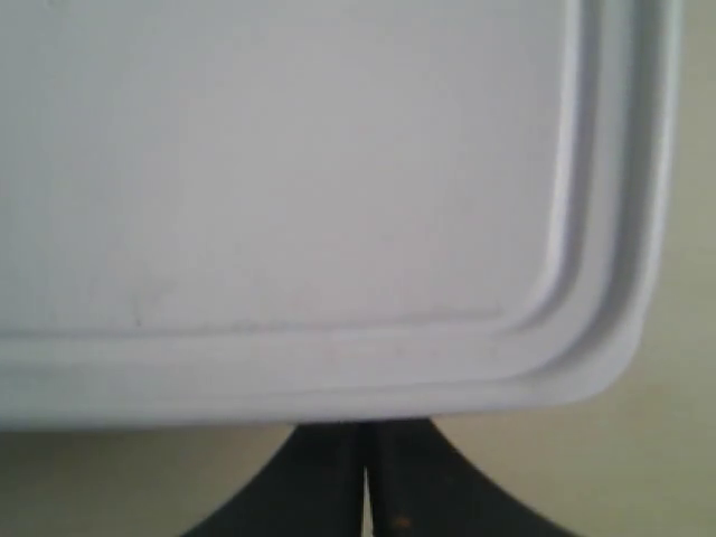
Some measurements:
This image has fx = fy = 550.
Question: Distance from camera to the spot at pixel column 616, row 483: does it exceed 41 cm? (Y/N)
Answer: N.

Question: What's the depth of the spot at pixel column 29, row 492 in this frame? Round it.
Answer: Around 17 cm.

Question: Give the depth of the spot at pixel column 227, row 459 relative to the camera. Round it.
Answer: Around 17 cm.

